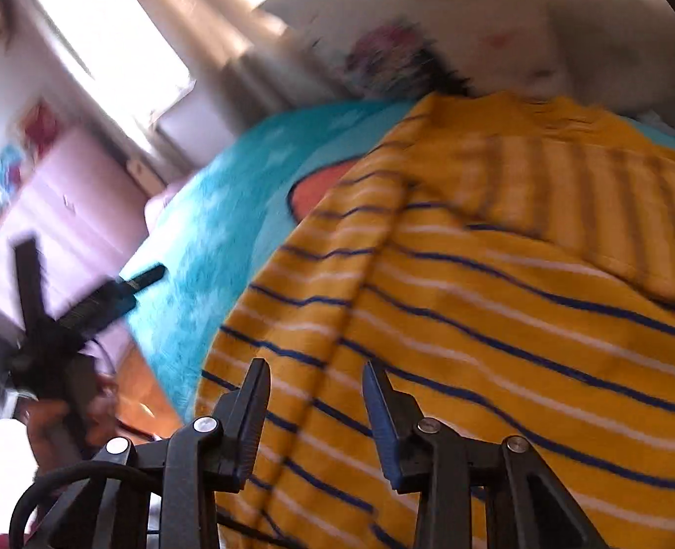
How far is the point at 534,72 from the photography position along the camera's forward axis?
0.836 feet

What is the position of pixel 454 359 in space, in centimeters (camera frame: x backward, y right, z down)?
(-15.5, 6.5, 4.6)

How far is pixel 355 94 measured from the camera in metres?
0.433

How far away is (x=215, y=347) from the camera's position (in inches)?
9.32

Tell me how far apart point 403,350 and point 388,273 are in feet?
0.179

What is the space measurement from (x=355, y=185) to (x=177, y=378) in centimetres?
24.2

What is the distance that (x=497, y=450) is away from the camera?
2.63 inches

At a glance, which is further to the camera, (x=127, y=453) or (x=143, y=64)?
(x=143, y=64)

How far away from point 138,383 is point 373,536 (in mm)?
1895

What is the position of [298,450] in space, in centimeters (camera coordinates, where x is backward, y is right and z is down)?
(-15.8, -2.2, 10.5)

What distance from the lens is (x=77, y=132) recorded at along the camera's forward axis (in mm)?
1080

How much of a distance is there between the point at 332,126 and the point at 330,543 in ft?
1.582

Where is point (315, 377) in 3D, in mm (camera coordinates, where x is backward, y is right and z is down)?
(-181, -13, 64)

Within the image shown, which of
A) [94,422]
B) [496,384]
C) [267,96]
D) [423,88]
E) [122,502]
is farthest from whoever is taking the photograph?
[267,96]

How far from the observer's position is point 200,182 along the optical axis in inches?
20.46

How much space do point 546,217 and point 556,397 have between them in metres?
0.121

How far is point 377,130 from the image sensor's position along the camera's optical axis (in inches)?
14.22

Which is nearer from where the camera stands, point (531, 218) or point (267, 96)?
point (531, 218)

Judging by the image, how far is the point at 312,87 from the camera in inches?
20.22

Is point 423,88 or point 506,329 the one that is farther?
point 423,88

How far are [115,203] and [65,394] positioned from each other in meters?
1.714

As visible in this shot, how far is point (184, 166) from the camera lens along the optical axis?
1241 mm

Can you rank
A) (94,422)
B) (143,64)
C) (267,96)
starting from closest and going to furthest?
(94,422)
(267,96)
(143,64)
